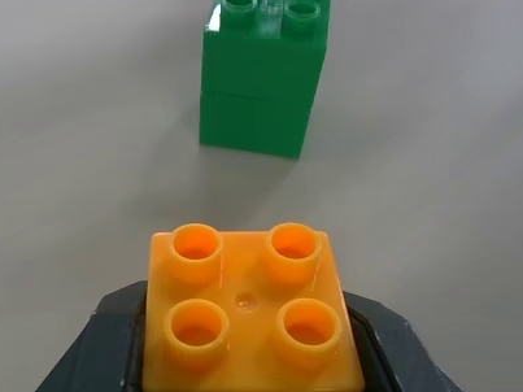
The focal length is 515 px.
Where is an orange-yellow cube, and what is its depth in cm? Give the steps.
Location: (247, 351)
Opposite edges: (144, 352), (356, 352)
Size in pixels = 356 − 144 = 212 px
Actual size ≈ 3.1 cm
Distance from the camera = focal length × actual size ÷ size in pixels = 515 × 3.1 ÷ 212 = 7.5 cm
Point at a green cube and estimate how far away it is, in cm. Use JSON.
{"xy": [264, 72], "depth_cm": 14.4}
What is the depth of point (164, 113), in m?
0.18
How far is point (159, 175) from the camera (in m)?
0.16
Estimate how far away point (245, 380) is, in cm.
7.1
